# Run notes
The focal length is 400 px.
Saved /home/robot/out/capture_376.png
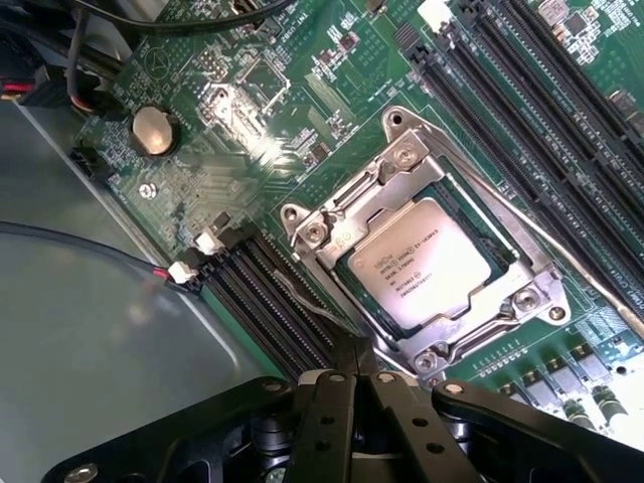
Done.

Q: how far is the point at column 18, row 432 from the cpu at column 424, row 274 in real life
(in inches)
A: 5.4 inches.
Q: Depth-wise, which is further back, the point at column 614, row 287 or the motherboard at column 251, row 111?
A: The motherboard at column 251, row 111.
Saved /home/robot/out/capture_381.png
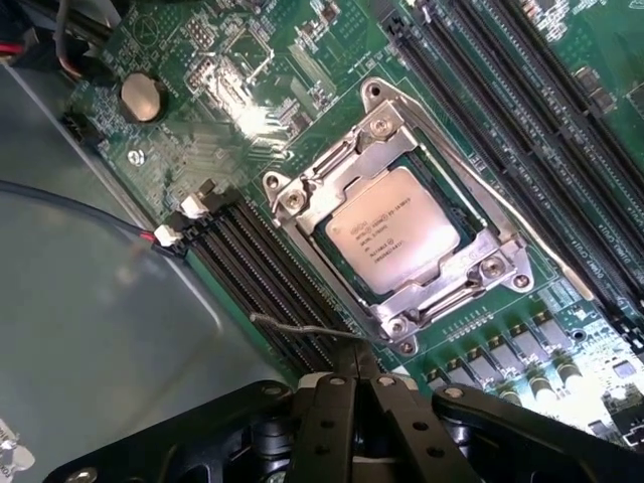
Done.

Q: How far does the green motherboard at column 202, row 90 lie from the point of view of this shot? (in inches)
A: 6.8 inches.
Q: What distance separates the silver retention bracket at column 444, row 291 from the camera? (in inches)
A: 6.4 inches.
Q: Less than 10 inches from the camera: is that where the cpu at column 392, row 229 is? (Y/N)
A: Y.
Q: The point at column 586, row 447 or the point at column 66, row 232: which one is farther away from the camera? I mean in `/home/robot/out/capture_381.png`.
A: The point at column 66, row 232.
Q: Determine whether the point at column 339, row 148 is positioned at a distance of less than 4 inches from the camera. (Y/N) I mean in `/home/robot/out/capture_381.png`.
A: N.
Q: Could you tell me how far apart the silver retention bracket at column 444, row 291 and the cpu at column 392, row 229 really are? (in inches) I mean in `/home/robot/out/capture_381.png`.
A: 1.3 inches.
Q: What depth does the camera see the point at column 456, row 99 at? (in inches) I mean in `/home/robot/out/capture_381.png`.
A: 5.7 inches.
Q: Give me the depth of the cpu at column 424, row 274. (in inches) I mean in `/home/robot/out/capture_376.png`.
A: 6.0 inches.
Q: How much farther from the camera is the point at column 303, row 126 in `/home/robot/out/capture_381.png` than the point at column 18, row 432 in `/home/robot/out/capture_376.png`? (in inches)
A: 2.2 inches.
